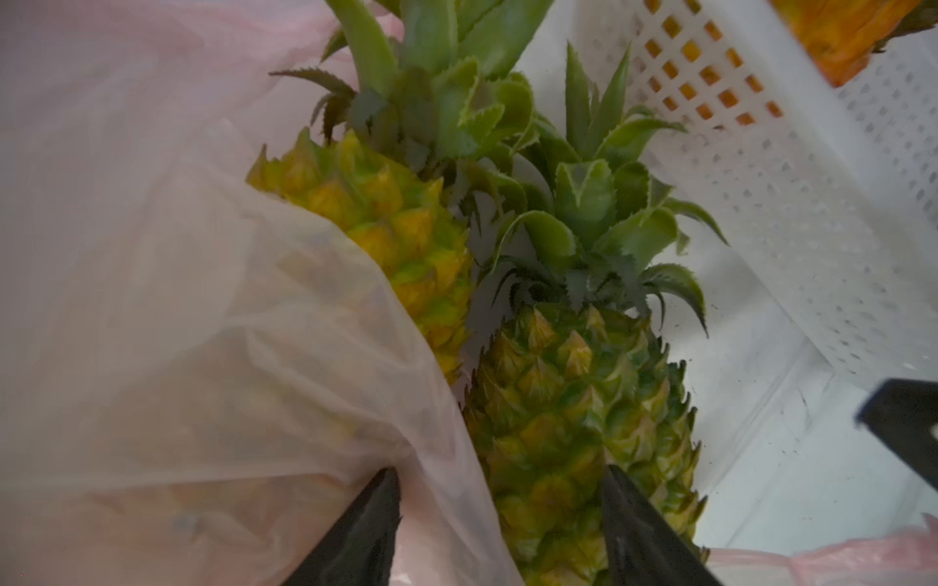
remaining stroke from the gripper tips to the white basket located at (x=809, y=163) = 6.4 centimetres.
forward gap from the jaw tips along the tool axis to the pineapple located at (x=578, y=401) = 1.2 centimetres.
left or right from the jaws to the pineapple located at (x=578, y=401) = Right.
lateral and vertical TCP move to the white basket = Right 11.9 centimetres, up 7.4 centimetres.
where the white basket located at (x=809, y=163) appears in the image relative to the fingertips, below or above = Above.
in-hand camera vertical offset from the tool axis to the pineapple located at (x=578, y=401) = Up 1.6 centimetres.
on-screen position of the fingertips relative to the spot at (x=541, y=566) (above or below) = Above.
